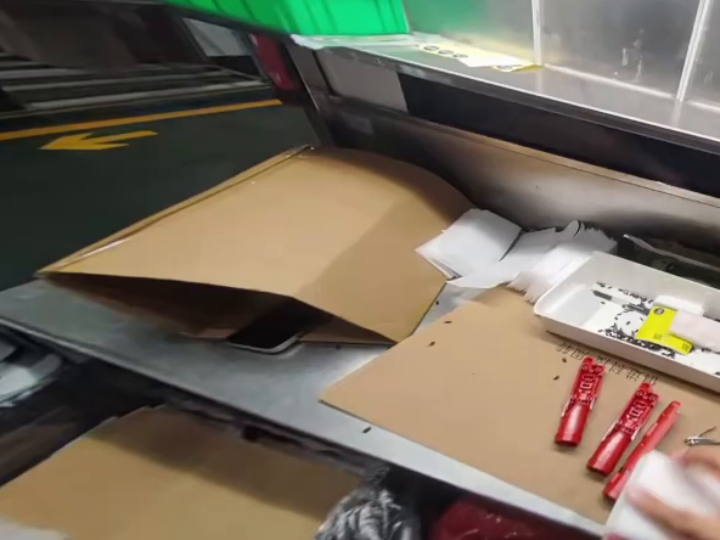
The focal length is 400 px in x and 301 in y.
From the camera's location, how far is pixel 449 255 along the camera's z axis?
80.0 cm

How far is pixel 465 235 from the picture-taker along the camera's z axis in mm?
835

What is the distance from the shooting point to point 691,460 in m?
0.189

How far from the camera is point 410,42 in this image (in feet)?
2.121

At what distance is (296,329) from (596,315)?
431 millimetres

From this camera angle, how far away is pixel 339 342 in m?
0.756

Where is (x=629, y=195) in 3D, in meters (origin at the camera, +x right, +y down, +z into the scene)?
(0.368, -0.182, 0.617)

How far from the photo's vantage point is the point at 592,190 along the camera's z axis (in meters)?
0.669

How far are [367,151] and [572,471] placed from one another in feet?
2.832

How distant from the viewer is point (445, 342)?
0.677 metres

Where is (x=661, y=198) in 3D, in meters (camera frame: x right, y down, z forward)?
(0.404, -0.172, 0.568)

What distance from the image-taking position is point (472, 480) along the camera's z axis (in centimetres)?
48.3

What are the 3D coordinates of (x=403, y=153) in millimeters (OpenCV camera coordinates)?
(57, -304, 952)

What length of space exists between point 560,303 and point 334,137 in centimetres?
66.8

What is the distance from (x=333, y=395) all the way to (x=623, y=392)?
366 millimetres

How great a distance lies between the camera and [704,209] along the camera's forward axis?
0.516 m
